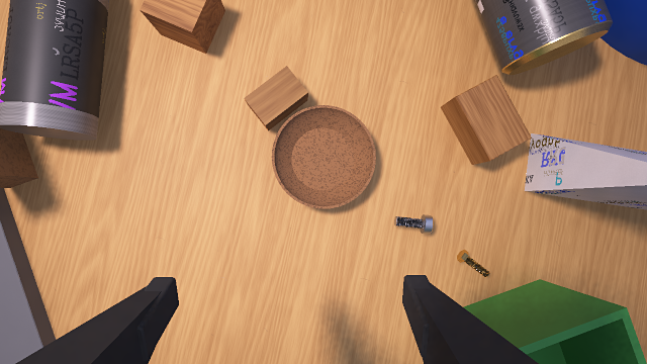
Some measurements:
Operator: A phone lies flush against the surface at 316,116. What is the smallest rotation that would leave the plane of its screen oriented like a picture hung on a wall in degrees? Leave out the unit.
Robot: 38
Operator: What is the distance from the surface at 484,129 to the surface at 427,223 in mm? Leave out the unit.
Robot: 83
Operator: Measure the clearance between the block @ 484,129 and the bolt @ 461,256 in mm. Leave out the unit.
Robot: 69
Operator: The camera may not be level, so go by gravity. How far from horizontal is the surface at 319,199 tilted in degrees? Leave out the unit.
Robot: 53
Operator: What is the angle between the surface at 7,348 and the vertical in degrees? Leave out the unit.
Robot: 90
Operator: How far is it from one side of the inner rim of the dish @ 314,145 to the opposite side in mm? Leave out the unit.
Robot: 76
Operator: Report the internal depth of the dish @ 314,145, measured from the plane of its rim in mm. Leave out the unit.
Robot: 16
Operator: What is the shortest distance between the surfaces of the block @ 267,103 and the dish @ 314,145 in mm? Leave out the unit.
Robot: 6
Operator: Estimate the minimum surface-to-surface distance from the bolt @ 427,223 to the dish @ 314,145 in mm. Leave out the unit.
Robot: 35
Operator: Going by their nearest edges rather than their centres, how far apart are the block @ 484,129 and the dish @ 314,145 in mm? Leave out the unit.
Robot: 67
